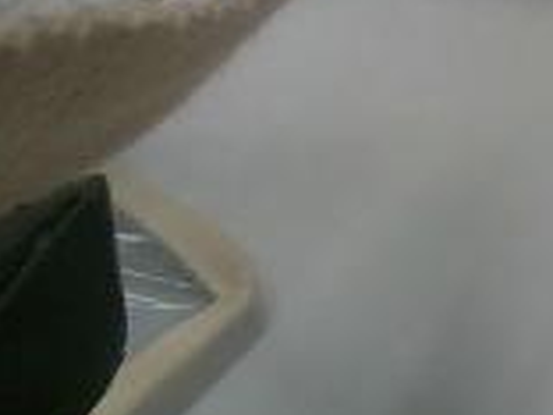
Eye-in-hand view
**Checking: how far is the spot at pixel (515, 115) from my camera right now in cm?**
~22.5 cm

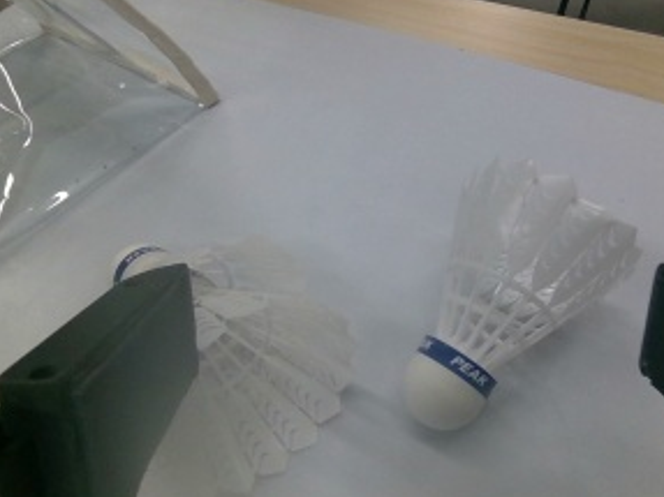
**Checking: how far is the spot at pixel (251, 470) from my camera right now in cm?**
~16.1 cm

